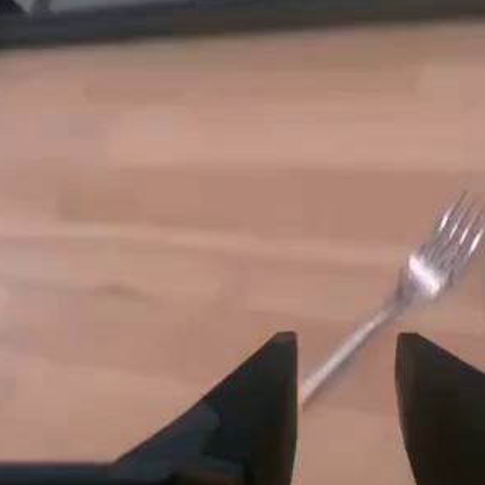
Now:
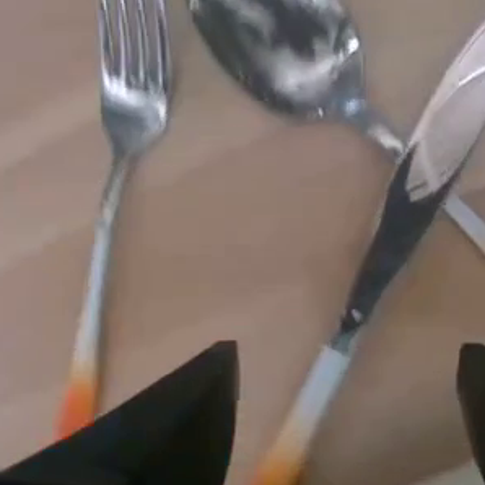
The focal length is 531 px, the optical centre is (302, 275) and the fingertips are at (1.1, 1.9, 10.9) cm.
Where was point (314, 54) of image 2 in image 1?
out of view
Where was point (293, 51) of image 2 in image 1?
out of view
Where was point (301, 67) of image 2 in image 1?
out of view
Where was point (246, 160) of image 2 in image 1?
[472, 345]
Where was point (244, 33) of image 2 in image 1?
out of view
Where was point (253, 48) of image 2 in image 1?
out of view
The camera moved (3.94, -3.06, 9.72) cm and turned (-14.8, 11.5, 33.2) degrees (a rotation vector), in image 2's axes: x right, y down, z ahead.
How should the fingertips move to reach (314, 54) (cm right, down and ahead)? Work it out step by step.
In image 1: out of view, so can't triangulate
Depth ≈ 16.4 cm
Right of the camera = (x − centre x) × depth / focal length = (314 − 302) × 16.4 / 531 = 0.4 cm
Down from the camera = (y − centre y) × depth / focal length = (54 − 275) × 16.4 / 531 = -6.8 cm
Offset = (right, down, depth) − fingertips = (0.4, -6.8, 16.4) − (1.1, 1.9, 10.9) = (-0.7, -8.7, 5.5) cm
Between the fingers? no
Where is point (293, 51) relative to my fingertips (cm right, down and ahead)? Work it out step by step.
In image 1: out of view, so can't triangulate
Depth ≈ 16.3 cm
Right of the camera = (x − centre x) × depth / focal length = (293 − 302) × 16.3 / 531 = -0.3 cm
Down from the camera = (y − centre y) × depth / focal length = (51 − 275) × 16.3 / 531 = -6.9 cm
Offset = (right, down, depth) − fingertips = (-0.3, -6.9, 16.3) − (1.1, 1.9, 10.9) = (-1.4, -8.8, 5.4) cm
Between the fingers? no
